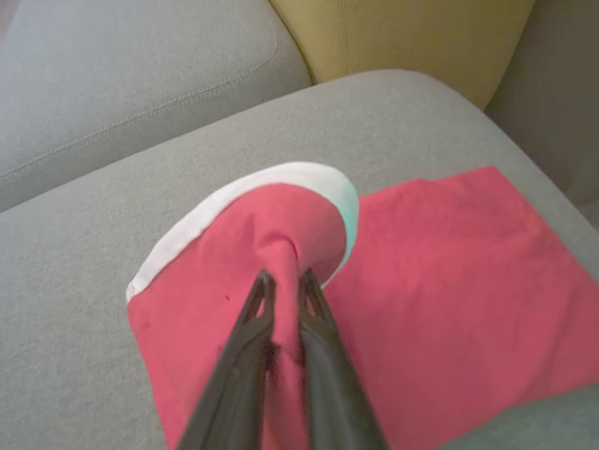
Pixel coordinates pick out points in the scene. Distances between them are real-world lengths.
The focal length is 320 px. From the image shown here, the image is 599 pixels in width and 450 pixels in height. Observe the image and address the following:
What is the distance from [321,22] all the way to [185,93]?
0.665ft

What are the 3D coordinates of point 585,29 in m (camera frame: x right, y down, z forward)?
(0.361, -0.246, 0.415)

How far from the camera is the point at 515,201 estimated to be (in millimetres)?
236

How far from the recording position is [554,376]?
0.165 m

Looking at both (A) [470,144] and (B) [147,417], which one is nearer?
(B) [147,417]

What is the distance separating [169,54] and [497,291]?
50.9cm

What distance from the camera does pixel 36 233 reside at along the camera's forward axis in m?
0.293

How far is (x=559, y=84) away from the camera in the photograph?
1.557 ft

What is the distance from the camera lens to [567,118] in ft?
1.576

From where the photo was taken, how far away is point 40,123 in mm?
441

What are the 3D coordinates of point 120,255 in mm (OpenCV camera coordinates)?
(-153, 26, 259)

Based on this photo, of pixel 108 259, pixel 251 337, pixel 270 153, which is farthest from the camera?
pixel 270 153

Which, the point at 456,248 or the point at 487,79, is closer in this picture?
the point at 456,248

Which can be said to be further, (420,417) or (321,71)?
(321,71)

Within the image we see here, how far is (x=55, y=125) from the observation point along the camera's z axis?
0.437 m

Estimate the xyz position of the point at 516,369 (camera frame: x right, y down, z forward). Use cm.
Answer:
(11.7, 7.7, 16.7)

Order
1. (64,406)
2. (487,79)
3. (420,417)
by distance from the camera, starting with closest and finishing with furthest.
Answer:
(420,417) < (64,406) < (487,79)

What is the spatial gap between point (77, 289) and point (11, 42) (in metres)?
0.686

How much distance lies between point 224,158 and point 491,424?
292 millimetres

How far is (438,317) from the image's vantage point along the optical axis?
18.2cm

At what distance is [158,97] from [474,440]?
0.498m

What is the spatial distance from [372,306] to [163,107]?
402mm

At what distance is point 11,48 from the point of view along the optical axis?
592 mm
